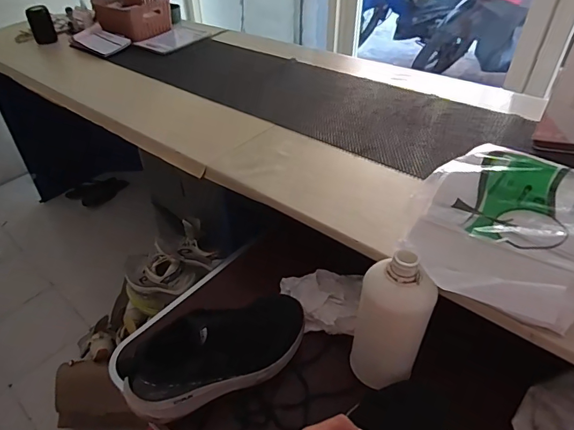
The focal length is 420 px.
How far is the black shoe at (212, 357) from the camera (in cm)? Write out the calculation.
Opposite edges: (122, 392), (304, 313)
True size across the line of sight ≈ 27.7 cm
Size in pixels = √((304 - 122)² + (392 - 313)²) = 198 px
Distance = focal length × true size / size in pixels = 420 × 27.7 / 198 = 58.8 cm
